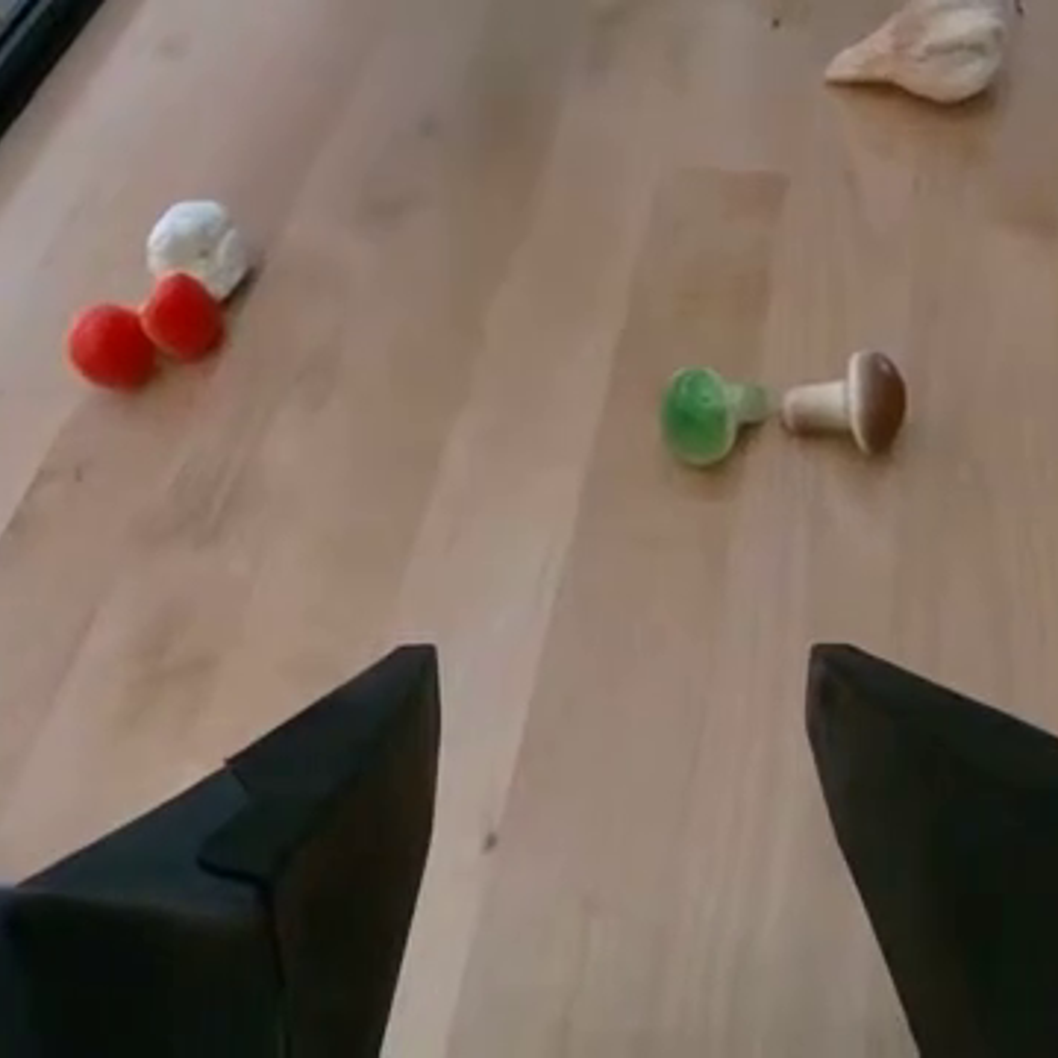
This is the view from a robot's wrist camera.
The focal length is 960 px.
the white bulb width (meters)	0.034
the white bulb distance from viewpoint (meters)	0.348
